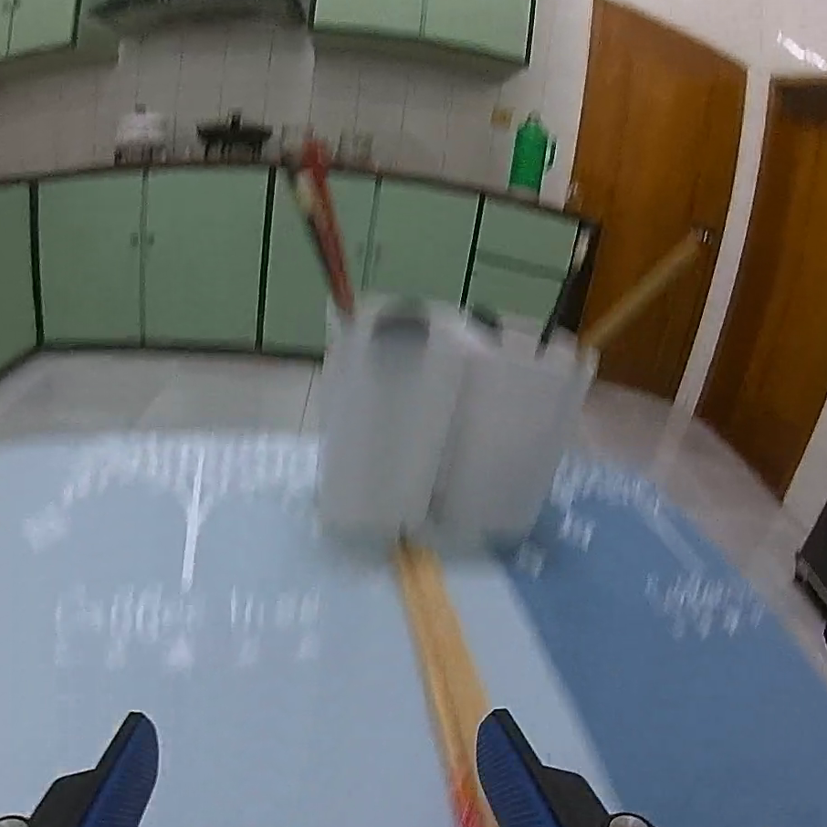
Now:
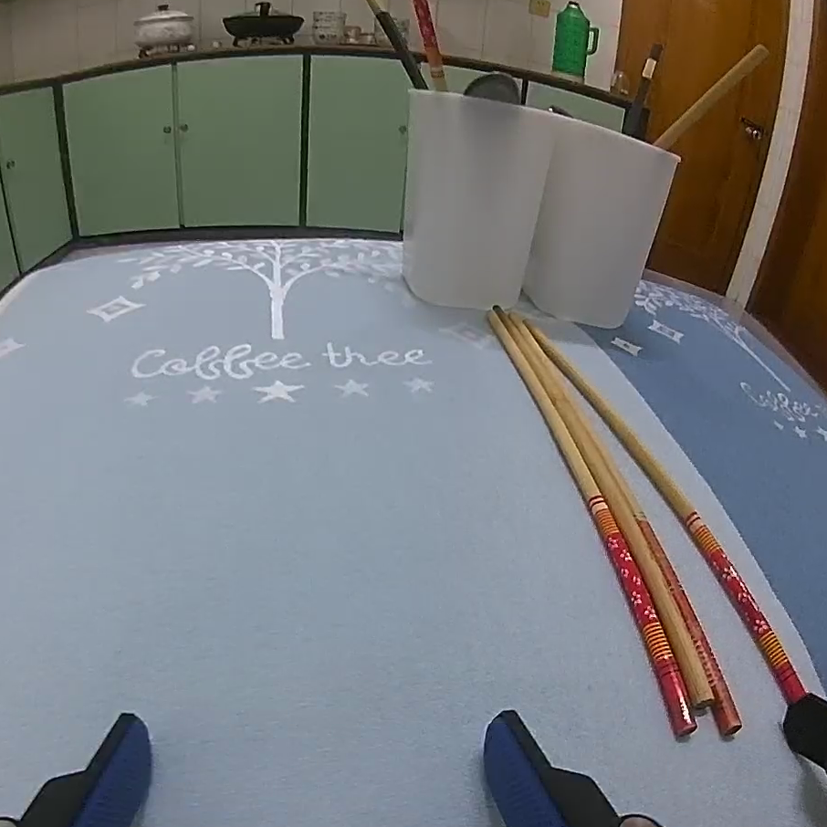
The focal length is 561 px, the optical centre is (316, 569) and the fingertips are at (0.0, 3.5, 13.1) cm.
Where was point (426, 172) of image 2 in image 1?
[338, 404]
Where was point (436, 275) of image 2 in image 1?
[344, 500]
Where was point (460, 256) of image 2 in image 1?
[367, 482]
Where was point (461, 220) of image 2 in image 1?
[368, 449]
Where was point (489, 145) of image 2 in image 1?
[396, 384]
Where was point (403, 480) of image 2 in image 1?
[279, 763]
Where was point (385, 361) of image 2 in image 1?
[281, 616]
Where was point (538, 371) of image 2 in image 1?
[427, 621]
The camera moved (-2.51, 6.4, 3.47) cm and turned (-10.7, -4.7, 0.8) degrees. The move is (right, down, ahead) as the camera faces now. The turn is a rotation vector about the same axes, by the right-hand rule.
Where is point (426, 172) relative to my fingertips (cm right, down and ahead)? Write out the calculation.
Match in image 1: (338, 404)
Lens distortion: too large to triangulate
Depth ≈ 22.9 cm
Right of the camera ≈ 5.6 cm
Down from the camera ≈ -20.2 cm
From the fingertips = (right, down, depth) - fingertips = (5.6, -20.2, 22.9) - (0.0, 3.5, 13.1) = (5.6, -23.7, 9.8) cm
Between the fingers? no
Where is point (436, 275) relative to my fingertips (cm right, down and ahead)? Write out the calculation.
Match in image 1: (344, 500)
Lens distortion: too large to triangulate
Depth ≈ 27.0 cm
Right of the camera ≈ 6.6 cm
Down from the camera ≈ -16.1 cm
From the fingertips = (right, down, depth) - fingertips = (6.6, -16.1, 27.0) - (0.0, 3.5, 13.1) = (6.6, -19.6, 13.9) cm
Between the fingers? no
